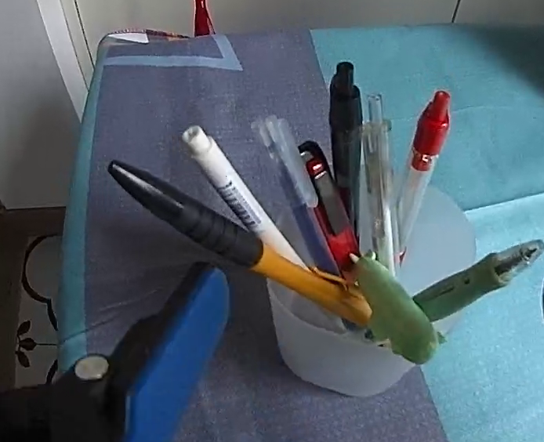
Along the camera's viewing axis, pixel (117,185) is 0.291 m out.
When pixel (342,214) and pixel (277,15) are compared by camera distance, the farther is pixel (277,15).
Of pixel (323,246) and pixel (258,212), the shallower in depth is pixel (258,212).
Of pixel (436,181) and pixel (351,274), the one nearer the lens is pixel (351,274).
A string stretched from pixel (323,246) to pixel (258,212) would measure 0.046 m.
